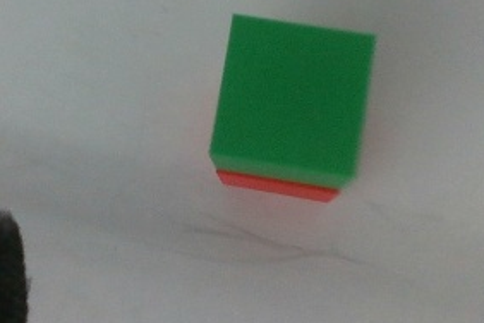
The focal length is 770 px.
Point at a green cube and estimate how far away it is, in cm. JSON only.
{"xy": [296, 76], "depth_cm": 26.8}
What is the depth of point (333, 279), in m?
0.352
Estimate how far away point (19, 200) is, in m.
0.371
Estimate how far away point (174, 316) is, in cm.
35.4
